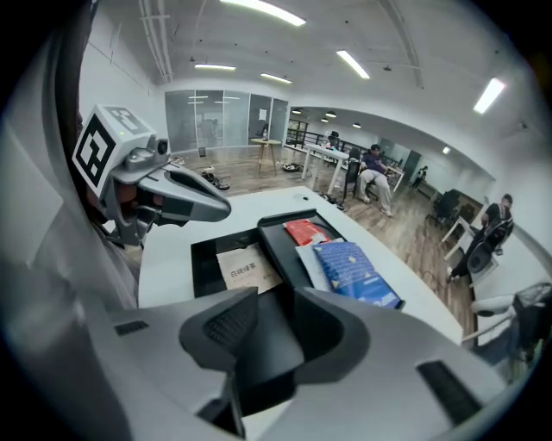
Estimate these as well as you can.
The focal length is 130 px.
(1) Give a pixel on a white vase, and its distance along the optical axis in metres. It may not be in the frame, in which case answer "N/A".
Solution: N/A
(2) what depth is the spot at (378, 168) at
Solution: Somewhere near 2.129 meters.
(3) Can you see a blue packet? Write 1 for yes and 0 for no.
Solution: 1
